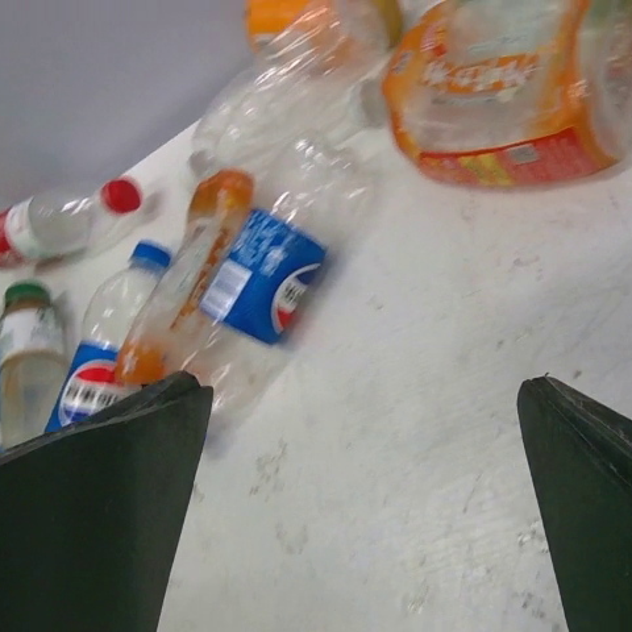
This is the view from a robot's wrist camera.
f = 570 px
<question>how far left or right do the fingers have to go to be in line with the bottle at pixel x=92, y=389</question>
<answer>7.9 inches left</answer>
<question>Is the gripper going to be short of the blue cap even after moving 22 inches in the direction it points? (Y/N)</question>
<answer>N</answer>
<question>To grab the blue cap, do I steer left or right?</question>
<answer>left</answer>
